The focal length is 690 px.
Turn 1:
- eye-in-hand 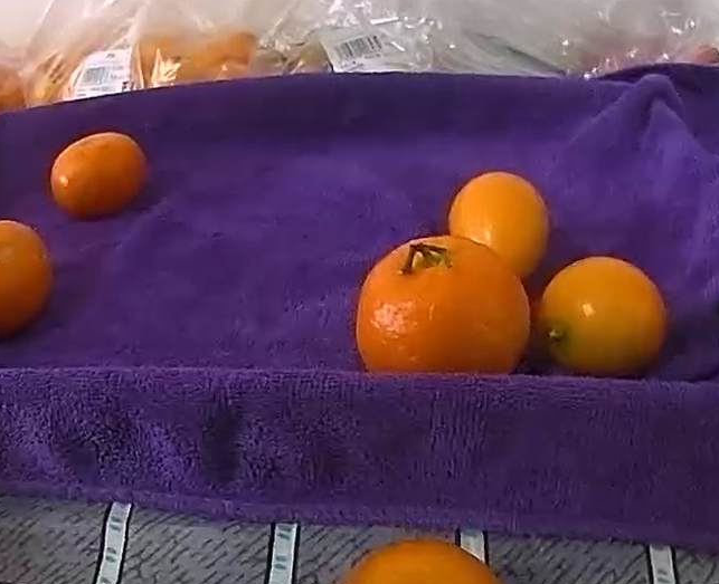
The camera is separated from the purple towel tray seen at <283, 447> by 6 inches.
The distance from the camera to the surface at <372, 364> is 7 inches.
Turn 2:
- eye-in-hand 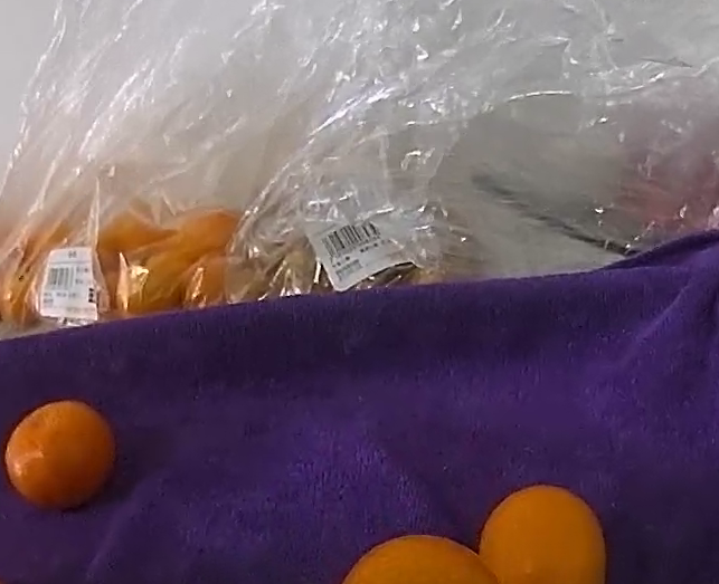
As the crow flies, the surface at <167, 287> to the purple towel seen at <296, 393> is 4 inches.
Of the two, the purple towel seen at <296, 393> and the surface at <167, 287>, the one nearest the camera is the purple towel seen at <296, 393>.
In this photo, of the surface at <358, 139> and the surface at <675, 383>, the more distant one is the surface at <358, 139>.
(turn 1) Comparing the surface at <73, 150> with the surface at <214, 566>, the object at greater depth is the surface at <73, 150>.
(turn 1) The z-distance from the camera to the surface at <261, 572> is 6 inches.
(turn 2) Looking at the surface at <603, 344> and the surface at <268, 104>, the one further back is the surface at <268, 104>.
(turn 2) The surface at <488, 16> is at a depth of 9 inches.
